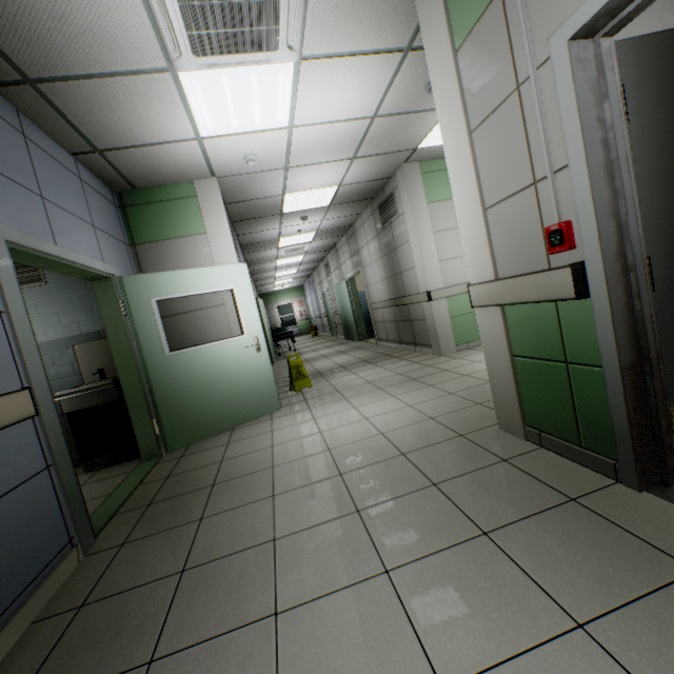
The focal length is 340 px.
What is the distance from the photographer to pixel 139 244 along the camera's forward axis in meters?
4.44

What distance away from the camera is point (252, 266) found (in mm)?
11758

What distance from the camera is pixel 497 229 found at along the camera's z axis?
217 cm

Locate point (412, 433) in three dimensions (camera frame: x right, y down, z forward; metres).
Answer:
(0.65, 0.83, 2.92)

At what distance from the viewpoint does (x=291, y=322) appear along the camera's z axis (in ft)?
74.9

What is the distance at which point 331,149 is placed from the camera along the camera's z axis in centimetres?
451

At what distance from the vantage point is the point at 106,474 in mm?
3670

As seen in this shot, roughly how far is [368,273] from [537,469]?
716cm

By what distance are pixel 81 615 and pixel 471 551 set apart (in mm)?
1913

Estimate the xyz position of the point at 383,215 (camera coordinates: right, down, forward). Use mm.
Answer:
(953, -2473, 6852)

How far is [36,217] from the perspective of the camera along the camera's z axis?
257cm

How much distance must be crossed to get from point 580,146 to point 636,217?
410 mm

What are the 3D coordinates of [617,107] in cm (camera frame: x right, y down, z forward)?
(124, -101, 149)

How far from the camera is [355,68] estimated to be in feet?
10.1

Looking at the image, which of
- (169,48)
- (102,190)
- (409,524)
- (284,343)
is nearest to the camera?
(409,524)

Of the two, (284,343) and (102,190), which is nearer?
(102,190)

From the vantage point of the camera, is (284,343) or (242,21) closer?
(242,21)

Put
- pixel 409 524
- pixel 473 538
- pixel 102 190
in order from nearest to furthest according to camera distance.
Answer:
pixel 473 538, pixel 409 524, pixel 102 190

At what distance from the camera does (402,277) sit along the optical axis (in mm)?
6691

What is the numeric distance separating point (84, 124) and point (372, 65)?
265cm

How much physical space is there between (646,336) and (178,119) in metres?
3.97

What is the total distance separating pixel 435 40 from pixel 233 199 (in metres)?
3.96

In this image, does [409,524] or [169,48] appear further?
[169,48]
